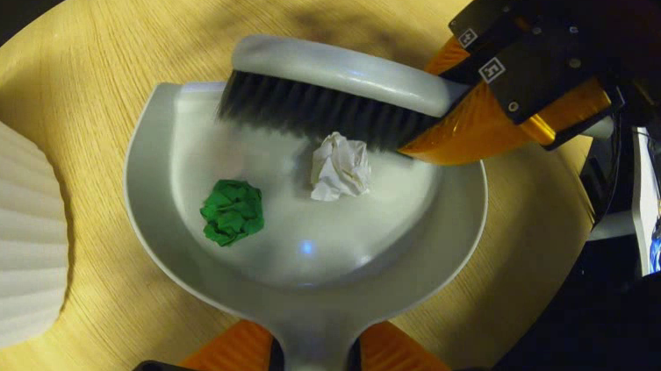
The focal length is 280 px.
What's the distance from my viewpoint to the grey dustpan seen at (453,224)? No need to be exact. Write numbers in words.
Answer: fifteen centimetres
Distance of the grey dustpan seen at (453,224) relative to the wooden desktop seen at (118,41)? No need to be exact. Write numbers in words.
Answer: thirty-four centimetres
Could a parallel gripper set to 8.1 centimetres close around the white crumpled paper seen at (341,167)? (yes/no)
Answer: yes
Camera distance of the green paper ball seen at (232,212)? No need to be exact. Write numbers in words.
Answer: fifteen centimetres
